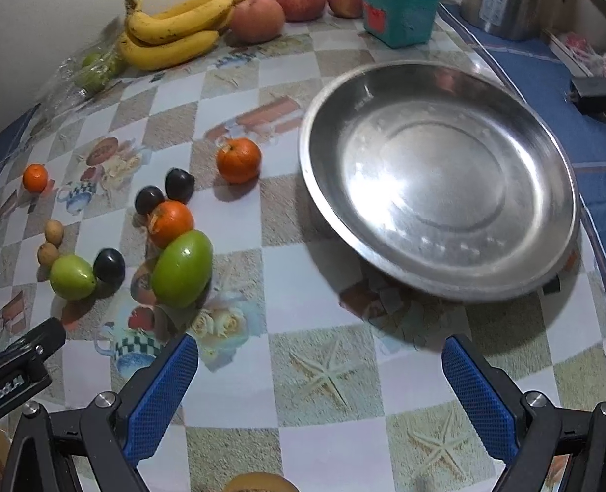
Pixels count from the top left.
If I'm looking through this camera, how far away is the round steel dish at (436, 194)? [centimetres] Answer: 21.6
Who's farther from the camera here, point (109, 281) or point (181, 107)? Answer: point (181, 107)
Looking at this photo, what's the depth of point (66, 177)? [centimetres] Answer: 28.6
